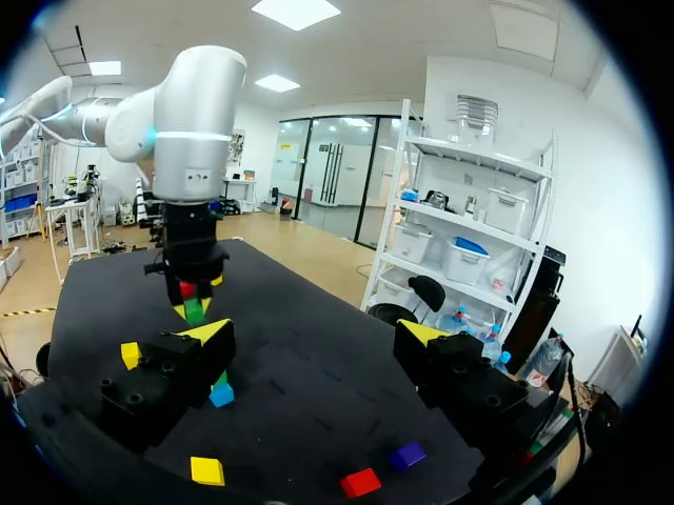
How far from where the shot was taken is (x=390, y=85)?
260.7cm

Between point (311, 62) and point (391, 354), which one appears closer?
point (391, 354)

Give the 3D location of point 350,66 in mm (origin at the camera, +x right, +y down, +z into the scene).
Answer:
(408, -2486, 2360)

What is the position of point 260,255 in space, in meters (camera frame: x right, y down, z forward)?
(-0.204, 0.037, 0.737)

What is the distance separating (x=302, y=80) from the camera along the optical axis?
2989mm

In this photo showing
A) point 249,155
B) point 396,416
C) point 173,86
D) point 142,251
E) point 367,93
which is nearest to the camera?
point 173,86

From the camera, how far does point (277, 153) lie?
4.792 m

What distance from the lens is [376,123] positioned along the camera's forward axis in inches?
124.42

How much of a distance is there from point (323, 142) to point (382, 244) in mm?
3074

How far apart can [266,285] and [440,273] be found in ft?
4.098

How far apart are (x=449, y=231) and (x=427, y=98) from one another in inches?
48.88

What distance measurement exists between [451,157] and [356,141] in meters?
2.311

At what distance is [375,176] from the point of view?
11.139ft

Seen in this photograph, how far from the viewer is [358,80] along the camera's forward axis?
2700mm

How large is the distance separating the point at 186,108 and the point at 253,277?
477mm

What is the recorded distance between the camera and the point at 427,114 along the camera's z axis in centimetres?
158.2

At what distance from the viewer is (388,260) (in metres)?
1.565

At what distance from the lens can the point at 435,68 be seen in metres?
1.394

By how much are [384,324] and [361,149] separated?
351.5 centimetres

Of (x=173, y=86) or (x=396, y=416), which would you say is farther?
(x=396, y=416)

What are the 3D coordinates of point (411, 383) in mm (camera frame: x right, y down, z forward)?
(155, 240, 305)

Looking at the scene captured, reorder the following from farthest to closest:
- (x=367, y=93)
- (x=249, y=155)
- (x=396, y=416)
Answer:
(x=249, y=155) > (x=367, y=93) > (x=396, y=416)

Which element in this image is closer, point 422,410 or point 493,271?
point 422,410
